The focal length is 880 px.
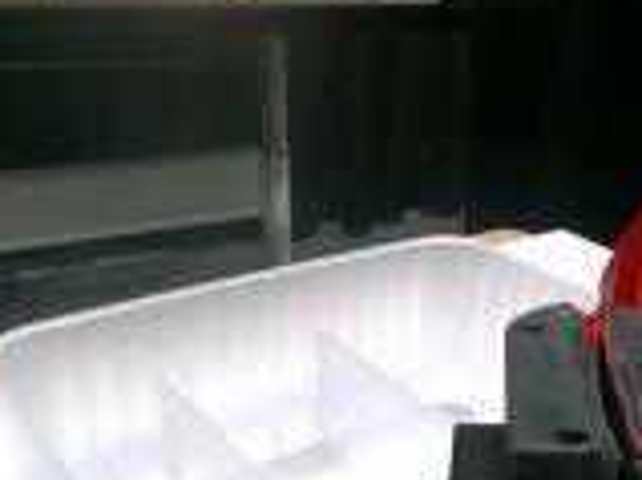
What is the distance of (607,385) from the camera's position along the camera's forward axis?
0.319ft

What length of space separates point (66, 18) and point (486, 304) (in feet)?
3.16

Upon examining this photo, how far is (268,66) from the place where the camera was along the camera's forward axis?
1.97 metres

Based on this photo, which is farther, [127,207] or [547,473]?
[127,207]

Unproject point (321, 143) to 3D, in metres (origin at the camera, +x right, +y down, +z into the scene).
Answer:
(0.010, -0.243, 2.308)

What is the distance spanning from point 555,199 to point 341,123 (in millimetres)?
748

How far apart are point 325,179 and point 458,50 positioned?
0.49 metres

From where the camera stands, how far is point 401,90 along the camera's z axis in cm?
234.3

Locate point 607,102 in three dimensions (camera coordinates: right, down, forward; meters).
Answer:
(0.548, -0.267, 1.646)

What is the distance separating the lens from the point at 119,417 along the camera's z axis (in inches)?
15.09

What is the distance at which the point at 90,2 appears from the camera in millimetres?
1268

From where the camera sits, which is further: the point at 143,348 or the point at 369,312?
the point at 369,312

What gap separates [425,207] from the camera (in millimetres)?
2483

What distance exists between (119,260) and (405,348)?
6.257ft

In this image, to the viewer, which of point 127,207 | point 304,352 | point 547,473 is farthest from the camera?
point 127,207

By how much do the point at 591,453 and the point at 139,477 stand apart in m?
0.34

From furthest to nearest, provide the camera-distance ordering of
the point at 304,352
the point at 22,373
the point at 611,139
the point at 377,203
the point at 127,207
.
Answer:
the point at 377,203 > the point at 127,207 > the point at 611,139 > the point at 304,352 > the point at 22,373

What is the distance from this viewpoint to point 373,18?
1.44m

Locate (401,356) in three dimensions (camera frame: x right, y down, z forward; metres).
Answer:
(0.043, 0.061, 0.460)

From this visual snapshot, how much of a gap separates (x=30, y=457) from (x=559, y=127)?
1494mm

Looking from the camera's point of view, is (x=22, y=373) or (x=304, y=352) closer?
(x=22, y=373)

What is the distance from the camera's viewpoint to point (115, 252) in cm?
226.8

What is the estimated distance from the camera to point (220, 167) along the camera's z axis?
1.99m
